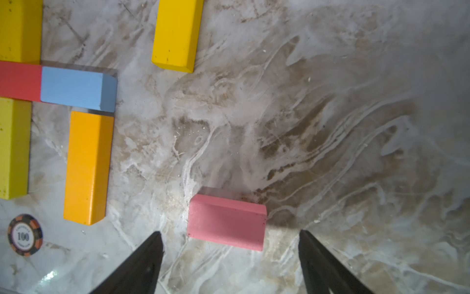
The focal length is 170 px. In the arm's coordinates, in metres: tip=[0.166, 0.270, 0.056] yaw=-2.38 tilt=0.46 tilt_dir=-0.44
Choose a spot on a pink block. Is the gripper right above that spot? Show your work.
Pink block: pixel (227, 223)
Spot straight below the gripper: (239, 218)
Gap right in the image ≈ -0.009 m
Gap up in the image ≈ -0.004 m
Image right, in the arm's axes = (cos(yaw), sin(yaw)) = (cos(-2.38), sin(-2.38)) = (-0.724, -0.690)
Image up, in the arm's axes = (-sin(yaw), cos(yaw)) = (0.690, -0.724)
Move = gap right × image right + gap up × image up = -0.009 × (-0.724, -0.690) + (-0.004) × (0.690, -0.724) = (0.004, 0.009) m
Target = tip + move = (0.166, 0.270) + (0.004, 0.009) = (0.170, 0.279) m
Distance to move = √(0.004² + 0.009²) = 0.010 m
Lined up (within 0.02 m)? 0.010 < 0.02, so yes
